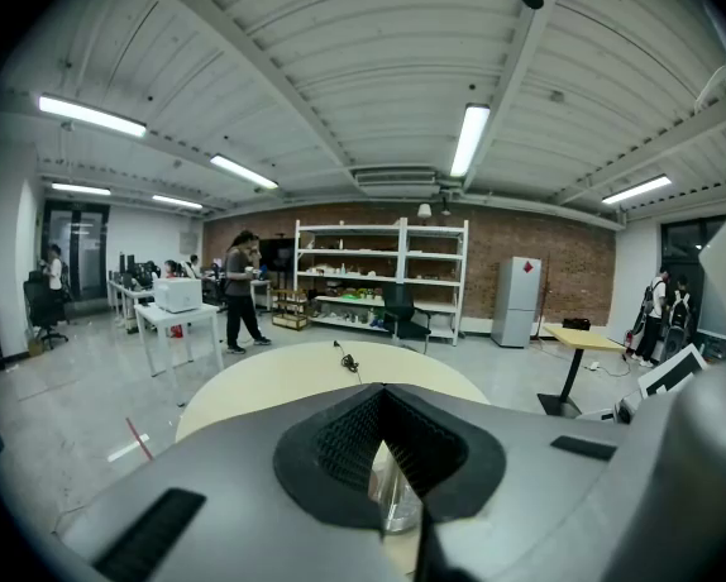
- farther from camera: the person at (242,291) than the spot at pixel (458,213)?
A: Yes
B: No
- B
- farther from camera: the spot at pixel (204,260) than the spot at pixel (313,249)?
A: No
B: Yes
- B
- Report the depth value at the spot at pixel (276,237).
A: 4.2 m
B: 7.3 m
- A
